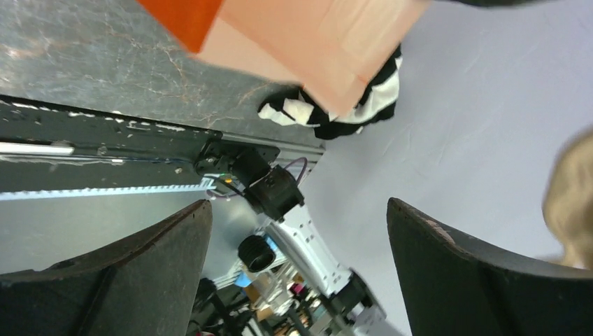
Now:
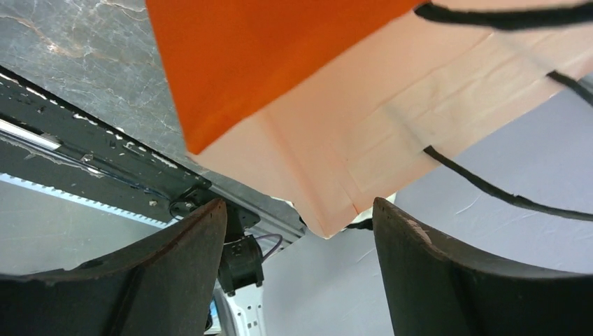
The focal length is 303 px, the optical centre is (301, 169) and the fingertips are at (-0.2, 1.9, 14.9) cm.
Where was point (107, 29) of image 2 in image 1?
[51, 12]
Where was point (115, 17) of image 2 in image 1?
out of view
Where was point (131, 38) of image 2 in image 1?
[79, 12]
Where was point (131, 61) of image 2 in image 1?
[91, 37]
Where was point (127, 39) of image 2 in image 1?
[76, 15]
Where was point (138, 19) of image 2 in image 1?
out of view
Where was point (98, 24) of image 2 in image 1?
[40, 8]
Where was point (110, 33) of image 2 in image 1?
[57, 15]
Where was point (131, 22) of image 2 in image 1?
out of view
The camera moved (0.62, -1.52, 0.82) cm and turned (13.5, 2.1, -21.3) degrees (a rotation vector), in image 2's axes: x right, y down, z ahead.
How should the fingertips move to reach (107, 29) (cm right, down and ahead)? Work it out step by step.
Same point in image 1: (51, 12)
Lens distortion: small, but there's too little parallax to triangulate reliably
Estimated depth ≈ 28.1 cm
Right of the camera ≈ -18.2 cm
Down from the camera ≈ -13.1 cm
Offset = (right, down, depth) - fingertips = (-18.2, -13.1, 28.1) - (-0.2, 1.9, 14.9) = (-18.0, -15.0, 13.2) cm
Between the fingers? no
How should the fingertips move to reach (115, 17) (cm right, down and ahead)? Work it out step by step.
Same point in image 1: out of view, so can't triangulate
Estimated depth ≈ 27.6 cm
Right of the camera ≈ -17.1 cm
Down from the camera ≈ -14.0 cm
Offset = (right, down, depth) - fingertips = (-17.1, -14.0, 27.6) - (-0.2, 1.9, 14.9) = (-16.9, -15.9, 12.7) cm
Between the fingers? no
